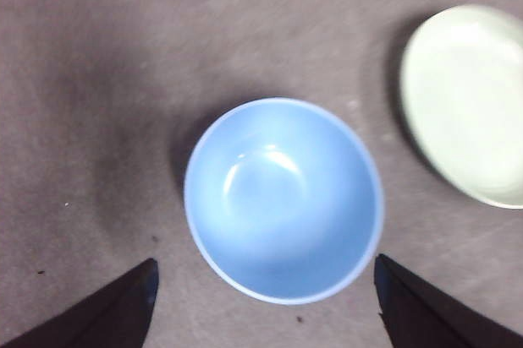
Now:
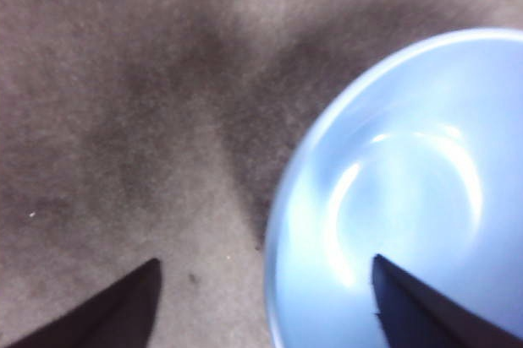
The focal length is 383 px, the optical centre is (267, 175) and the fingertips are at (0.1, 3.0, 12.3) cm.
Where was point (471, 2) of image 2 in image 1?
[294, 93]
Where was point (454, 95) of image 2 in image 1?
[279, 132]
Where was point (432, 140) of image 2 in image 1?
[273, 154]
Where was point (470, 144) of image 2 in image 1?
[293, 157]
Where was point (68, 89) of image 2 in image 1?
[88, 140]
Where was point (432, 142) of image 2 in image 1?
[273, 155]
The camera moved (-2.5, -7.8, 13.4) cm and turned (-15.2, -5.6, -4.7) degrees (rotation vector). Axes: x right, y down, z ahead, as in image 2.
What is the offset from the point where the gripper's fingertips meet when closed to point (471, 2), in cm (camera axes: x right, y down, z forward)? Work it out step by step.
Match in image 1: (294, 93)
Lens distortion: small
Without the rotation = (294, 93) rotated by (15.2, 5.6, 4.7) degrees = (349, -20)
Shift in x = 349 − 471 = -122 px
Pixels from centre = 349 − 267 = 82 px
Depth = (focal length × move right − pixels from centre × move ahead) ÷ shift = (383 × (-2.5) − 82 × 13.4) ÷ (-122) = (-957.5 − 1098.8) ÷ (-122) = -2056.3 ÷ (-122) = 16.9 cm
Right of the camera = (x − centre x) × depth ÷ focal length = (471 − 267) × 16.9 ÷ 383 = 9.0 cm
Down from the camera = (y − centre y) × depth ÷ focal length = (2 − 175) × 16.9 ÷ 383 = -7.6 cm
Offset = (right, down, depth) − fingertips = (9.0, -7.6, 16.9) − (0.1, 3.0, 12.3) = (8.9, -10.6, 4.6) cm
Is that point where the fingertips would close? no
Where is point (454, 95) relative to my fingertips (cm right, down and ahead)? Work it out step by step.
Match in image 1: (279, 132)
Lens distortion: small
Without the rotation = (279, 132) rotated by (15.2, 5.6, 4.7) degrees = (327, 25)
Shift in x = 327 − 454 = -127 px
Pixels from centre = 327 − 267 = 60 px
Depth = (focal length × move right − pixels from centre × move ahead) ÷ shift = (383 × (-2.5) − 60 × 13.4) ÷ (-127) = (-957.5 − 804) ÷ (-127) = -1761.5 ÷ (-127) = 13.9 cm
Right of the camera = (x − centre x) × depth ÷ focal length = (454 − 267) × 13.9 ÷ 383 = 6.8 cm
Down from the camera = (y − centre y) × depth ÷ focal length = (95 − 175) × 13.9 ÷ 383 = -2.9 cm
Offset = (right, down, depth) − fingertips = (6.8, -2.9, 13.9) − (0.1, 3.0, 12.3) = (6.7, -5.9, 1.6) cm
Is that point where the fingertips would close? no
